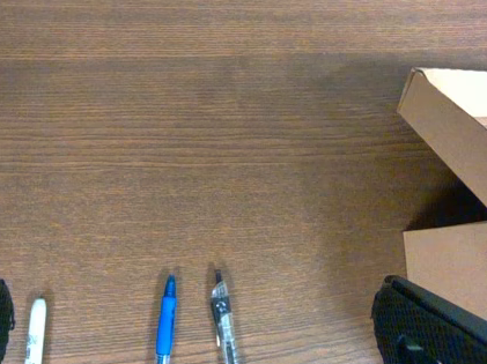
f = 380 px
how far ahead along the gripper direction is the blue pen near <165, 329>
~126 mm
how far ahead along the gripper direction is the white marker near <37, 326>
~125 mm
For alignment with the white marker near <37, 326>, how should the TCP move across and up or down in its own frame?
120 mm to the left, 158 mm down
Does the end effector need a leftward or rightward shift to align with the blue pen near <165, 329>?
left
